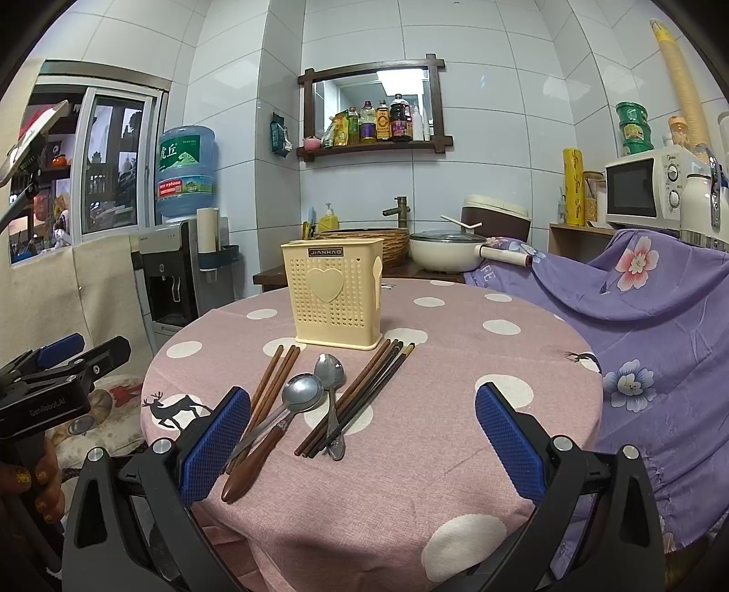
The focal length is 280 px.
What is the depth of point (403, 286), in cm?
77.1
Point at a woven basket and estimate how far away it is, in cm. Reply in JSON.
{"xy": [396, 239], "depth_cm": 99.5}
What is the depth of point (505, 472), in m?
0.174
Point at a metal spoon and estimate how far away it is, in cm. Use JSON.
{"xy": [327, 369], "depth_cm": 32.0}
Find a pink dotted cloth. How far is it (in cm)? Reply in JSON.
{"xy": [421, 498], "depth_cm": 16.4}
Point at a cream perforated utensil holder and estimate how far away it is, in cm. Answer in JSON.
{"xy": [335, 278], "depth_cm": 38.4}
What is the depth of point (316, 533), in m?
0.138
